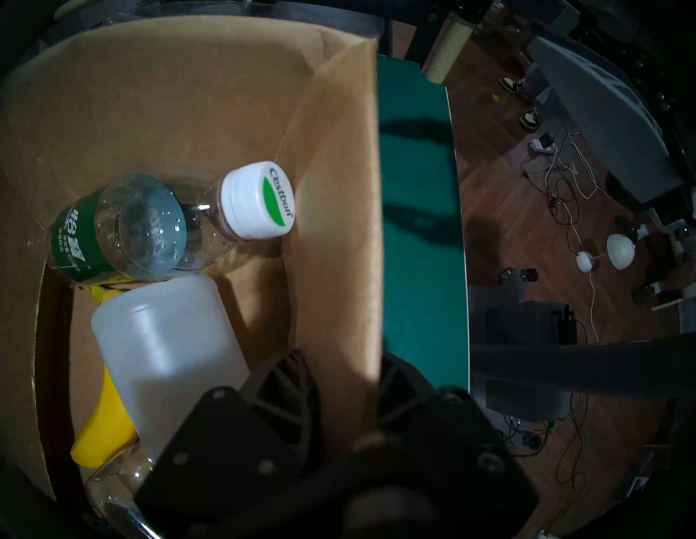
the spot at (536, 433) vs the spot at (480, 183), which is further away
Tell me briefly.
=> The spot at (480, 183), I'd say.
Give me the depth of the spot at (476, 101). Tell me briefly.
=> Around 146 centimetres.
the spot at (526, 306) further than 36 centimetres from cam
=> yes
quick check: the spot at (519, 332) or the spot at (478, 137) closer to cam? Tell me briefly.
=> Going with the spot at (519, 332).
